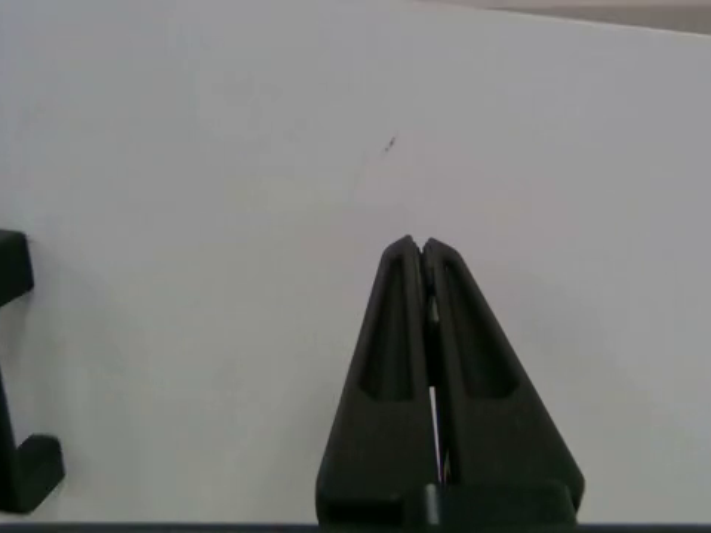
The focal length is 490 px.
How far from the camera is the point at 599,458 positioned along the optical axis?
24.6cm

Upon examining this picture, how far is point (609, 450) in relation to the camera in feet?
0.794

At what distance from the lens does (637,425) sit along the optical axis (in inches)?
9.15

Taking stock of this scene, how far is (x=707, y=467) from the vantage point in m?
0.214

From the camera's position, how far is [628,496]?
241mm

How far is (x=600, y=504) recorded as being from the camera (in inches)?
9.81

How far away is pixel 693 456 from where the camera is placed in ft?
0.713

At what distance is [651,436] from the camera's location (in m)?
0.229
